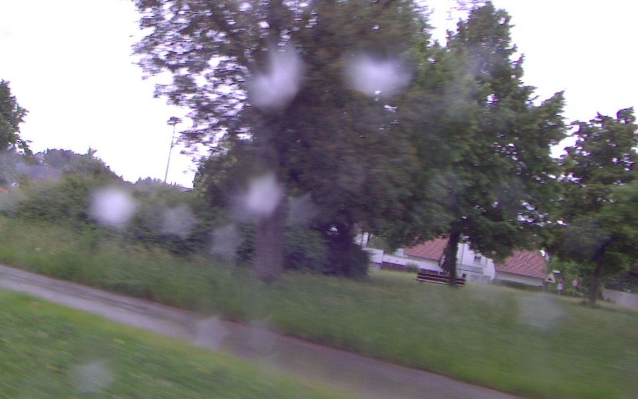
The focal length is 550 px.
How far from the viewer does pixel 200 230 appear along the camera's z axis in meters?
12.7

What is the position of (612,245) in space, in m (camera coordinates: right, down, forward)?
(14.87, 2.34, 30.58)

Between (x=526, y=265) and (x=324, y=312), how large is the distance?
7131 cm

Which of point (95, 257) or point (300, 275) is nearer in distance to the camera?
point (95, 257)

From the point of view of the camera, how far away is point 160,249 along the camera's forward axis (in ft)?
38.1

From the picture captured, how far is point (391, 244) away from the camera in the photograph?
23972mm

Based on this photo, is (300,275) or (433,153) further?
(433,153)

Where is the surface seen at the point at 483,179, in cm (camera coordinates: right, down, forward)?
(572, -65, 2043)

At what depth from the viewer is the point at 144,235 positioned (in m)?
12.0

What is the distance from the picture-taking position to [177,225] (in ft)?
40.7

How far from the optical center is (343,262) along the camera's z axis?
52.7ft

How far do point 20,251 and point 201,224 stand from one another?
13.9ft

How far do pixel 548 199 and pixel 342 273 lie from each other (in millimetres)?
9779

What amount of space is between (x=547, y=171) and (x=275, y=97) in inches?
625

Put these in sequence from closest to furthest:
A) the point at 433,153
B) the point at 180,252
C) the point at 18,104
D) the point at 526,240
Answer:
the point at 180,252
the point at 433,153
the point at 526,240
the point at 18,104

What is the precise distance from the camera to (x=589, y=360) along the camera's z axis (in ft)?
22.5

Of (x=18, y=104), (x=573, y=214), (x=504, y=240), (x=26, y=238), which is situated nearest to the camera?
(x=26, y=238)

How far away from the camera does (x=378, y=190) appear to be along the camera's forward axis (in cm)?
882

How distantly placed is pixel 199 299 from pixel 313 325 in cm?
181

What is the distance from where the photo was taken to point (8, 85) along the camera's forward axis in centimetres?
3222

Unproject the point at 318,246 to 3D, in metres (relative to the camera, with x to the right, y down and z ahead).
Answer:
(-0.06, 1.13, 13.67)

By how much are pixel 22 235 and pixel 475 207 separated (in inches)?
615

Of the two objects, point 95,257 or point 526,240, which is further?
point 526,240
